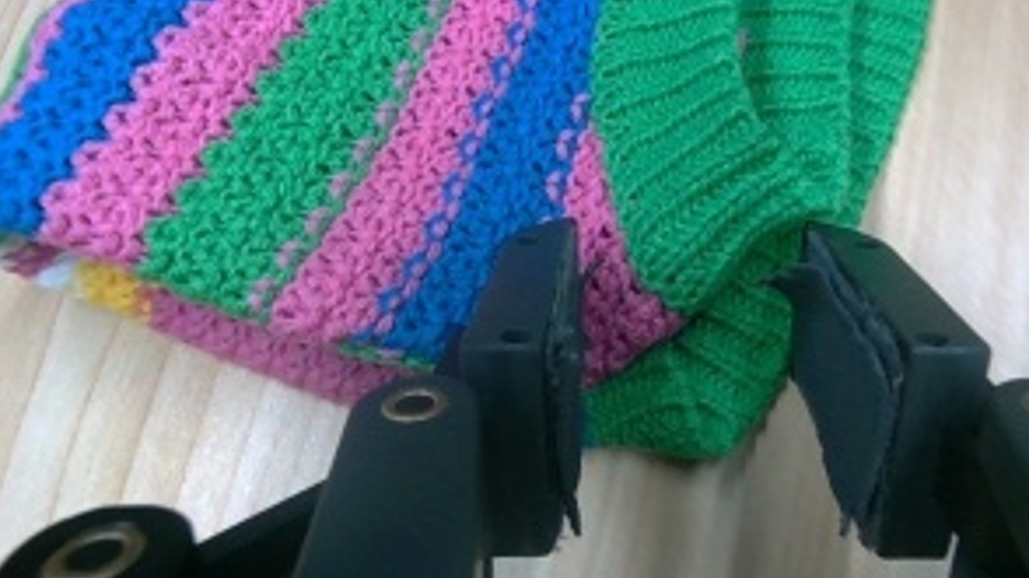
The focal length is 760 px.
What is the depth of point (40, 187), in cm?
10.8
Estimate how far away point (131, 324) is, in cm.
12.0
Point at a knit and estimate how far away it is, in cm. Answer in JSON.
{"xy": [358, 71], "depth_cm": 12.0}
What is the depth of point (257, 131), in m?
0.12
